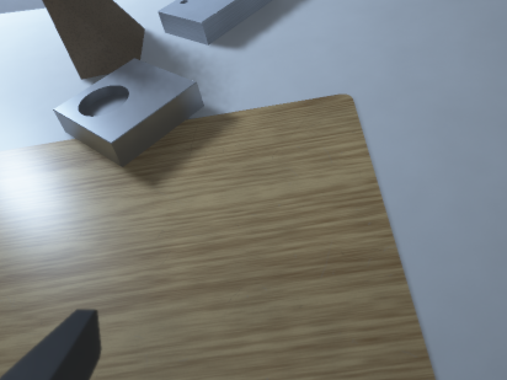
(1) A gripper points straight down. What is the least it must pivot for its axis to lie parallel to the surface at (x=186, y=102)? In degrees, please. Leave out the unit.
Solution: 0
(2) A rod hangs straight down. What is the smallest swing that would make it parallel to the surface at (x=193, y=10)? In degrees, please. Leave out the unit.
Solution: 90
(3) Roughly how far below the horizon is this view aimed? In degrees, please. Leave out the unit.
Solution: 44
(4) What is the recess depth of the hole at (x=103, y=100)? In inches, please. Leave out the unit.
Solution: 0.3
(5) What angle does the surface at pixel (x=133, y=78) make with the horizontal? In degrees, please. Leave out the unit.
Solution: 0
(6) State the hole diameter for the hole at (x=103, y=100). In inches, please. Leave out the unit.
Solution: 1.5
